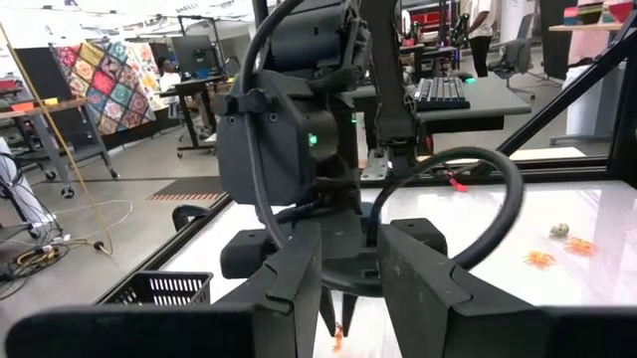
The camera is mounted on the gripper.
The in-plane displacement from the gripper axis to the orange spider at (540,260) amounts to 25.4 centimeters right and 16.4 centimeters down.
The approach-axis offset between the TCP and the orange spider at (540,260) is 23.4 centimeters.
